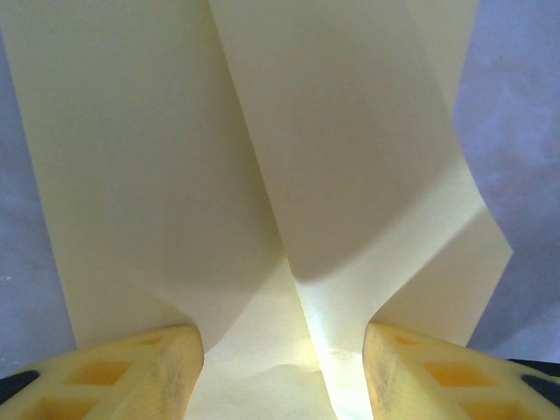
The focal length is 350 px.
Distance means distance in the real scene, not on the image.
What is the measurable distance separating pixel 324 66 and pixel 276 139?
19mm

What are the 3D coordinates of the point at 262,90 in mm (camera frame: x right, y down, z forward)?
(-2, -26, 73)

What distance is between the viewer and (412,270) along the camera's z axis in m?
0.108

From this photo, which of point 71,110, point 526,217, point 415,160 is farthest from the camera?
point 526,217

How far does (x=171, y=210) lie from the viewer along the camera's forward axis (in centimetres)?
7.5

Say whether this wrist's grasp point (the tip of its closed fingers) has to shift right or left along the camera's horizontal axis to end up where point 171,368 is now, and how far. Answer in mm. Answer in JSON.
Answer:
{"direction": "left", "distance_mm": 24}

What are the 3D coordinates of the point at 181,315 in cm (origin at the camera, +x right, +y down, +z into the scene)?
(-2.3, 2.5, 8.5)

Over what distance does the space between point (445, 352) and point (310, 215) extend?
42 mm

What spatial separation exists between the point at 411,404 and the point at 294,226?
0.148 ft

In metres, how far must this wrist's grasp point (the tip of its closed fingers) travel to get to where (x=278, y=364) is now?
0.015

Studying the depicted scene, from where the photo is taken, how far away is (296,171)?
82 mm

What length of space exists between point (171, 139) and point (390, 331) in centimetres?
6.7

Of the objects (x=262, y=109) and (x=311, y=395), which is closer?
(x=262, y=109)

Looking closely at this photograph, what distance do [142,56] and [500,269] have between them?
140 mm

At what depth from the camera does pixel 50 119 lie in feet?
0.205

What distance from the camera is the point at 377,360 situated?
0.082 metres

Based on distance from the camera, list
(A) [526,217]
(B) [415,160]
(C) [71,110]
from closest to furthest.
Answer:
(C) [71,110] < (B) [415,160] < (A) [526,217]

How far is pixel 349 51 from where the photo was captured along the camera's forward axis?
0.077 m

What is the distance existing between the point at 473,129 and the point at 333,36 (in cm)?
5.5

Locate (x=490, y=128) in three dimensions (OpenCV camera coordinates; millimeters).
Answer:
(66, -26, 103)

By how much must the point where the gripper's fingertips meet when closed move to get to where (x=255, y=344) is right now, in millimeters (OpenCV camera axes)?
(-6, 3, 3)

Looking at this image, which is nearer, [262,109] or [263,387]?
[262,109]

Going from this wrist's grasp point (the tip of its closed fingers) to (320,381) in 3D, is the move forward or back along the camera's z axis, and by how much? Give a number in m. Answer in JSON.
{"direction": "forward", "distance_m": 0.019}

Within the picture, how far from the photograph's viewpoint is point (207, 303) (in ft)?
0.284

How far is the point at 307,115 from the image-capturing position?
0.258ft

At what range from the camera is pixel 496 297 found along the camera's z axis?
13.8 cm

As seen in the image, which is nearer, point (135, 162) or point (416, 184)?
point (135, 162)
